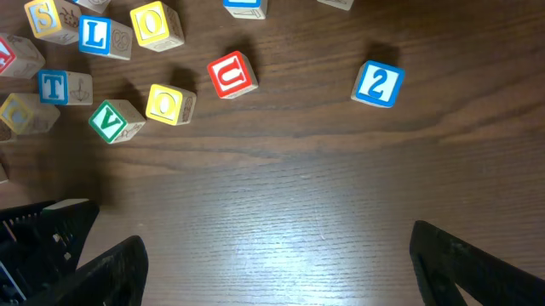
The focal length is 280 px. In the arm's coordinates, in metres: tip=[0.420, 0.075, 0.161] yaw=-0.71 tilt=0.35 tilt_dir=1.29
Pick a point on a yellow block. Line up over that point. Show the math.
Yellow block: at (148, 16)
Spot straight below the gripper: (297, 168)
Error right in the picture: about -0.123 m
Error up in the picture: about 0.131 m
Picture right, in the arm's axes = (cos(yaw), sin(yaw)) = (cos(-0.71), sin(-0.71)) = (0.758, -0.652)
Picture up, in the arm's axes = (-sin(yaw), cos(yaw)) = (0.652, 0.758)
Move = error right * picture right + error up * picture up = -0.123 * (0.758, -0.652) + 0.131 * (0.652, 0.758) = (-0.008, 0.179) m
Goal = tip + move = (0.420, 0.075) + (-0.008, 0.179) = (0.412, 0.254) m
Length of the move = sqrt((-0.008)^2 + 0.179^2) = 0.179 m
Lined up before moving (within 0.02 m)? 0.179 >= 0.02, so no
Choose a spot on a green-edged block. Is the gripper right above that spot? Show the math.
Green-edged block: at (106, 121)
Spot straight below the gripper: (297, 168)
Error right in the picture: about -0.170 m
Error up in the picture: about 0.043 m
Picture right, in the arm's axes = (cos(yaw), sin(yaw)) = (cos(-0.71), sin(-0.71)) = (0.758, -0.652)
Picture up, in the arm's axes = (-sin(yaw), cos(yaw)) = (0.652, 0.758)
Move = error right * picture right + error up * picture up = -0.170 * (0.758, -0.652) + 0.043 * (0.652, 0.758) = (-0.101, 0.143) m
Goal = tip + move = (0.420, 0.075) + (-0.101, 0.143) = (0.319, 0.218) m
Length of the move = sqrt((-0.101)^2 + 0.143^2) = 0.175 m
Lined up (within 0.02 m)? 0.175 >= 0.02, so no
